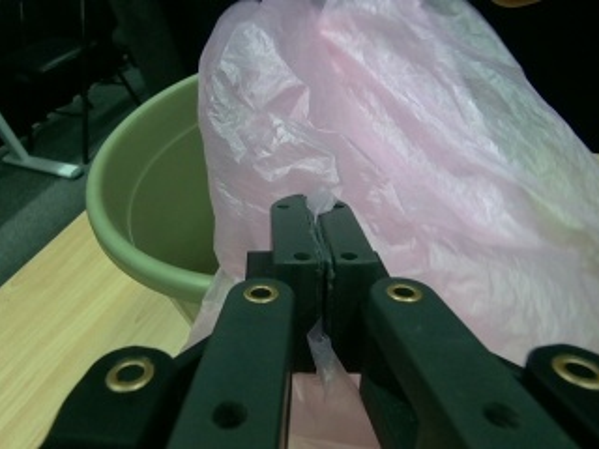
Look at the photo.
[request] what is distance of point (34, 410) to the camera
[reply] approx. 12.6 inches
[request] If I'm looking through this camera, how far away is point (158, 28)?
[reply] approx. 52.5 inches
[request] Of the two, point (120, 294) and point (15, 202), which one is farther back?
[reply] point (15, 202)
[request] Work out which of point (257, 307) and point (64, 30) is closer to the camera.
[reply] point (257, 307)
